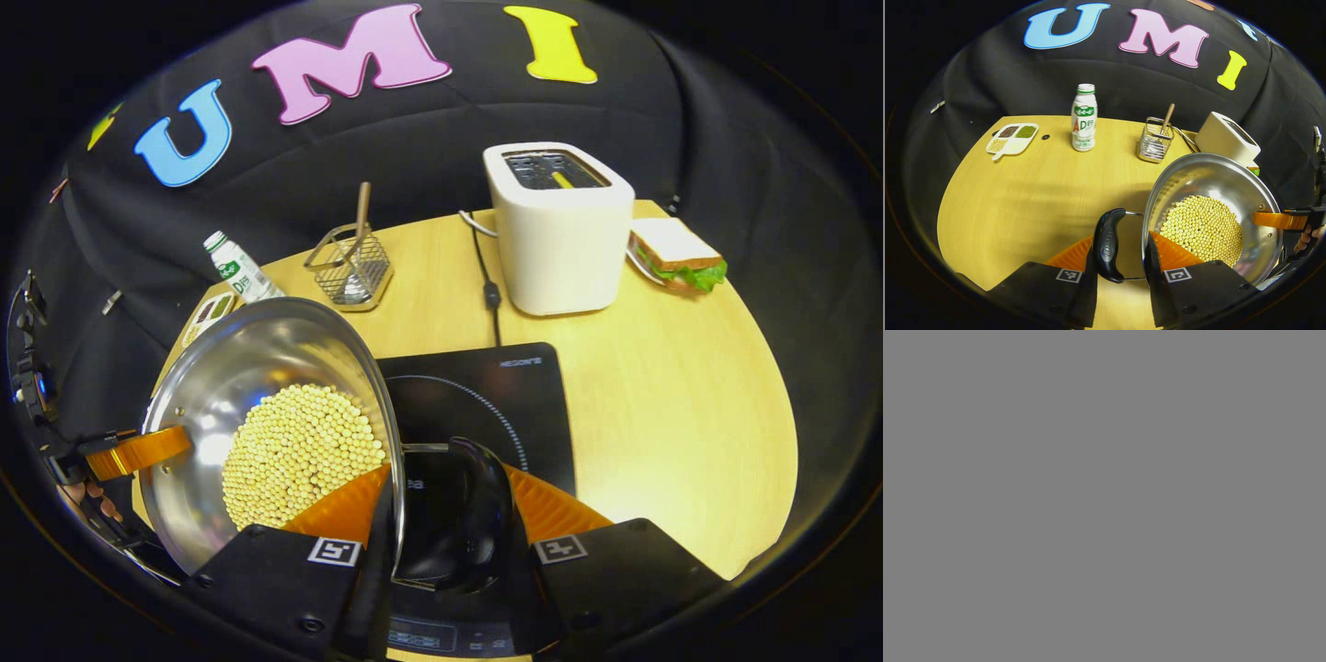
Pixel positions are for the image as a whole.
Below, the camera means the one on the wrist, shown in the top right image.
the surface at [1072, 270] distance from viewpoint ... 69 millimetres
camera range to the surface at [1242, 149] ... 261 millimetres
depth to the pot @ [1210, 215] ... 188 millimetres
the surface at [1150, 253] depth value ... 88 millimetres
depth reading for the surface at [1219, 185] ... 206 millimetres
